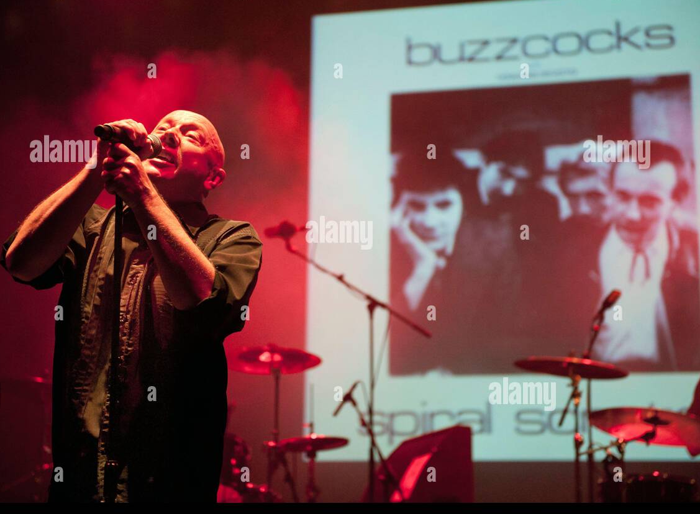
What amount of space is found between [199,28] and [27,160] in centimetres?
125

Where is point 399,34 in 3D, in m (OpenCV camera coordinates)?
(0.28, -1.26, 4.60)

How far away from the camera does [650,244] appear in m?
4.33

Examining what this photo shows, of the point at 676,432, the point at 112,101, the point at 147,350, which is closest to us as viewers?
the point at 147,350

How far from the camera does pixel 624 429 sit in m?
3.96

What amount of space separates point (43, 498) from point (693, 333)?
3.48 m

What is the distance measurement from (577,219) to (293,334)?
66.2 inches

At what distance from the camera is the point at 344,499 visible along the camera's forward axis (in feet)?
14.7

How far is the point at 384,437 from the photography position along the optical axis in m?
4.23

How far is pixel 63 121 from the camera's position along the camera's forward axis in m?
4.61

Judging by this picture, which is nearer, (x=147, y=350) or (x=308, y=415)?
(x=147, y=350)

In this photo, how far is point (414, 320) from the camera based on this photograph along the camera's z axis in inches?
173

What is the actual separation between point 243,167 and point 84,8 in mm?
1282

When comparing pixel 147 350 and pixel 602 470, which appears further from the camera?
pixel 602 470

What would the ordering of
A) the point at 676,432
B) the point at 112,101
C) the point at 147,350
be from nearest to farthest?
the point at 147,350 → the point at 676,432 → the point at 112,101

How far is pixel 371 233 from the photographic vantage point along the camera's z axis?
446 centimetres

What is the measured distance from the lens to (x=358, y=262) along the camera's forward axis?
4.47 meters

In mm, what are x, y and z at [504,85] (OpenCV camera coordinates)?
(857, -956, 4538)

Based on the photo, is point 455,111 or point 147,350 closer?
point 147,350

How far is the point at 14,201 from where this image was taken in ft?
14.9

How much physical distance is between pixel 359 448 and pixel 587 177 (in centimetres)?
190

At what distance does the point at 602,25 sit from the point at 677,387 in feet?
6.49

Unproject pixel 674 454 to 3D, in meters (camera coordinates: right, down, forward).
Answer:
(1.76, 1.07, 4.41)
